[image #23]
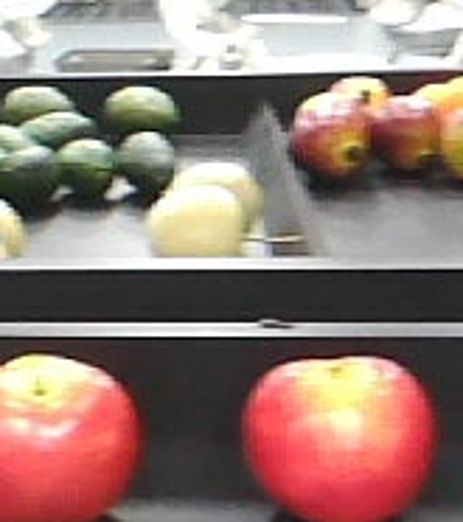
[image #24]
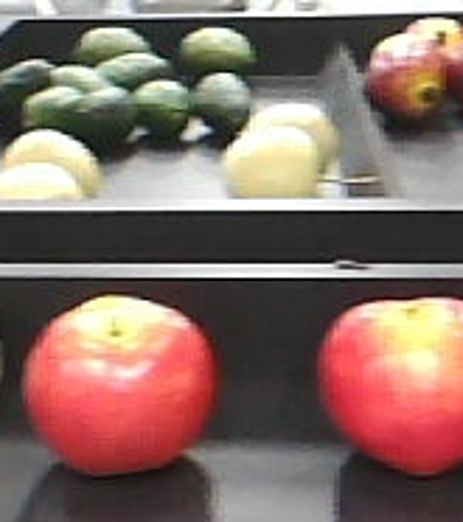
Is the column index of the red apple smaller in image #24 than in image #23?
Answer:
no
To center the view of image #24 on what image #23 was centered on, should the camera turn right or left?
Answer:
right
